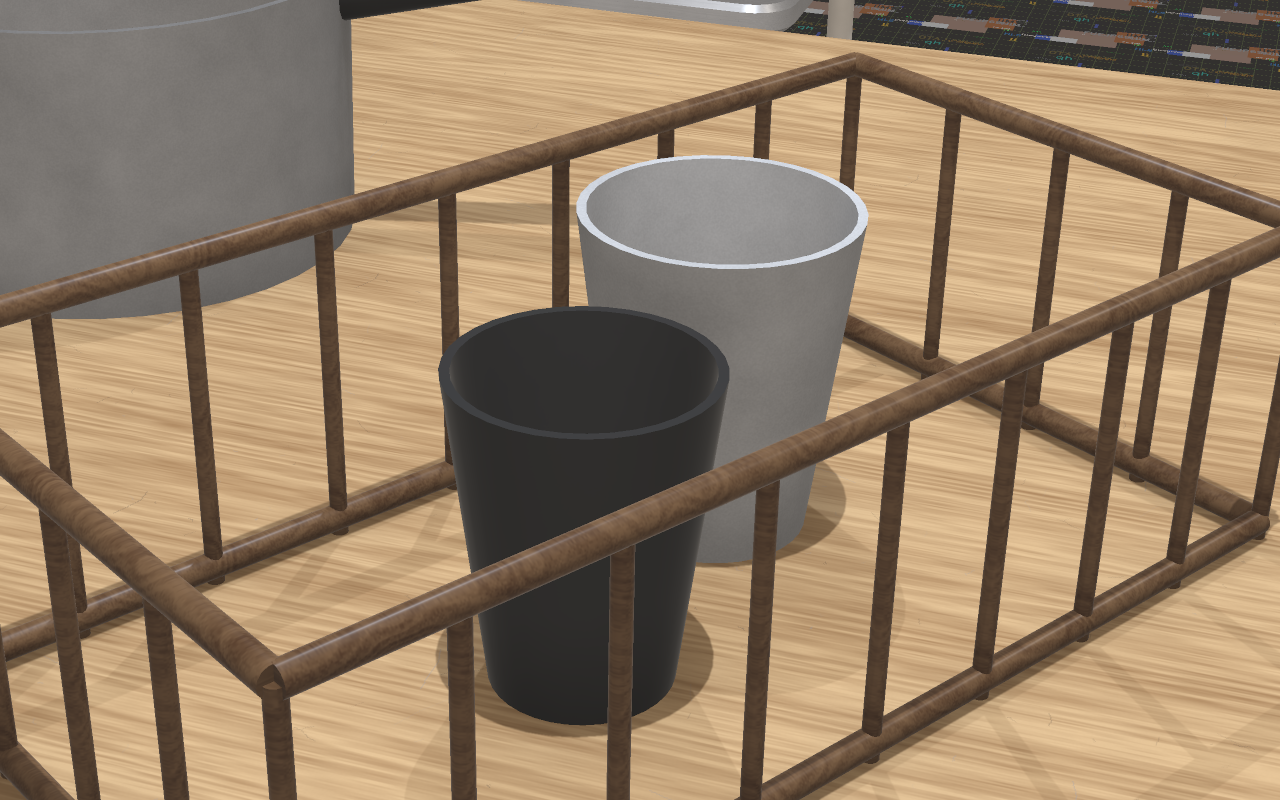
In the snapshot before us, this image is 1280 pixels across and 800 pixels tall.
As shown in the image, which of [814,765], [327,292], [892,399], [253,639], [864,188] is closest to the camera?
[253,639]

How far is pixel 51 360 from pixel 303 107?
0.27 metres

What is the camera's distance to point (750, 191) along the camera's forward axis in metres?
0.68

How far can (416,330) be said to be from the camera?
2.637 feet

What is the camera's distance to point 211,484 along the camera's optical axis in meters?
0.63

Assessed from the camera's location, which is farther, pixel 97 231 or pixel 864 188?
pixel 864 188

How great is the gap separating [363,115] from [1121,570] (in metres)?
0.49

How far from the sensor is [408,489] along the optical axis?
2.238 feet

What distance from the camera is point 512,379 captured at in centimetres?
59.5

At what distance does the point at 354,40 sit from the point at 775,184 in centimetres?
49.4

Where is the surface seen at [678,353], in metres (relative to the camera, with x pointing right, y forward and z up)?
(0.011, 0.588, 0.013)

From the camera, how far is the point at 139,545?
1.485ft

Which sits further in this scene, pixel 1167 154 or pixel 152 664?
pixel 1167 154

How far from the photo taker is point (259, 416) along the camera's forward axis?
0.74 metres

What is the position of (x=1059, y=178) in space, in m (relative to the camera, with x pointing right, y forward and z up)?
(0.140, 0.698, 0.074)

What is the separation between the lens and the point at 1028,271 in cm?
86.4

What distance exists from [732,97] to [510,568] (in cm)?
30.8
